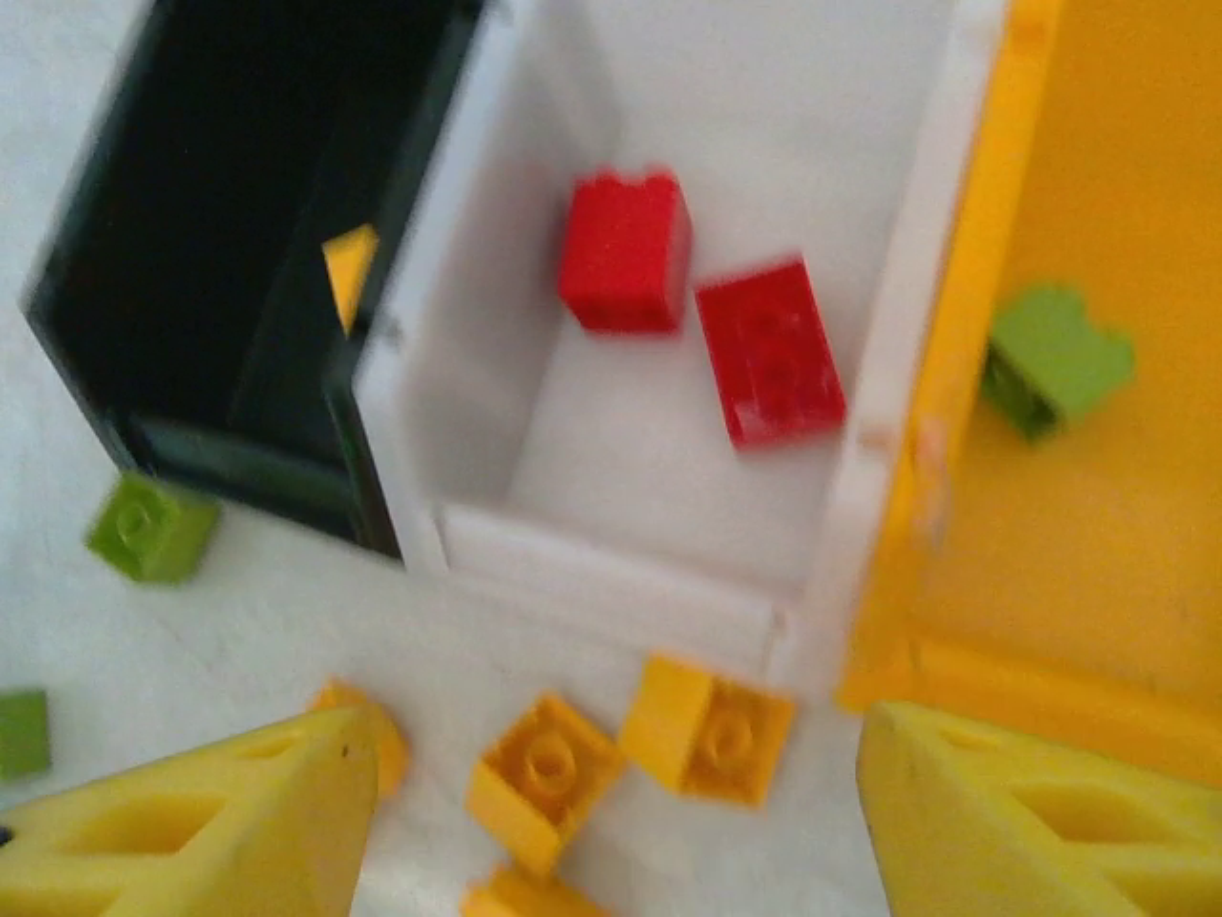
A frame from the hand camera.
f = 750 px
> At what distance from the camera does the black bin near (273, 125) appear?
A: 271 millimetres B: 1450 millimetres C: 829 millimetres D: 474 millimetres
A: 271 millimetres
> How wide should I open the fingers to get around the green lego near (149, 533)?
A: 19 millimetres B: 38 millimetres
B: 38 millimetres
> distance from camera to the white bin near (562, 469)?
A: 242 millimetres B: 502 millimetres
A: 242 millimetres
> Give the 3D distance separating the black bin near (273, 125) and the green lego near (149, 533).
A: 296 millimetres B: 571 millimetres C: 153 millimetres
C: 153 millimetres
